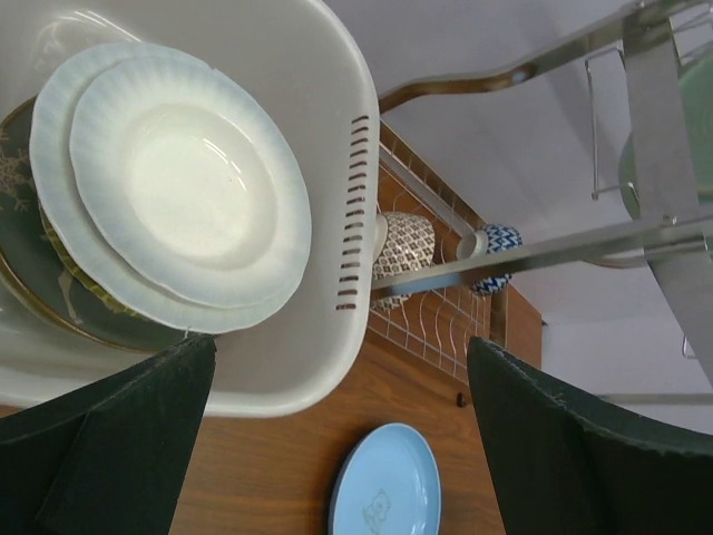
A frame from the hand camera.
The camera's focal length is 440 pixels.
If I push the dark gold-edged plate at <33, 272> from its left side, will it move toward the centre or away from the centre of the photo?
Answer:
Toward the centre.
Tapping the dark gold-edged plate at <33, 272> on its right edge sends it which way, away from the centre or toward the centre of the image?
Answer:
Away from the centre.
